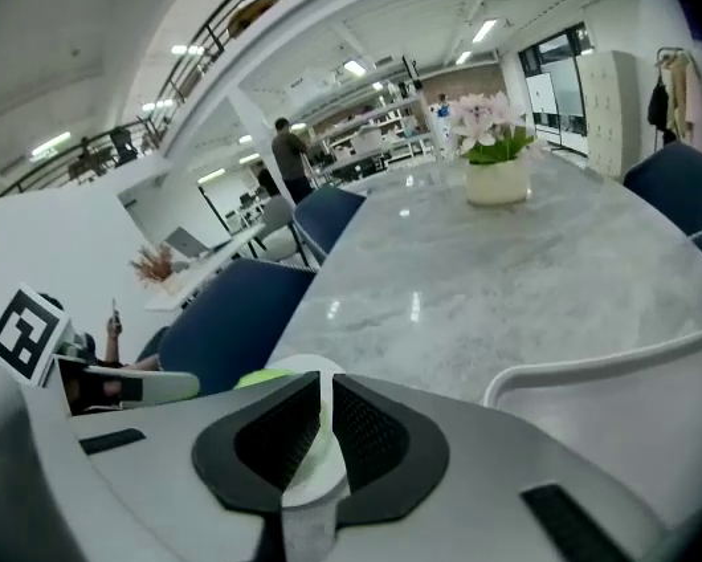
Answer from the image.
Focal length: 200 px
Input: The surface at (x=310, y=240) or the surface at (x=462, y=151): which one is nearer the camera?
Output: The surface at (x=462, y=151).
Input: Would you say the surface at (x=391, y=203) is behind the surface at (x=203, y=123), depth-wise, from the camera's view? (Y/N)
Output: N.
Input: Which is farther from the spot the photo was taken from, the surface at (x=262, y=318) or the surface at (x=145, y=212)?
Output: The surface at (x=145, y=212).
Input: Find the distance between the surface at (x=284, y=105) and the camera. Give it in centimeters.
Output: About 344.4 cm.
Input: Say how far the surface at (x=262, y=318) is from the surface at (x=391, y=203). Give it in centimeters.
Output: About 43.7 cm.
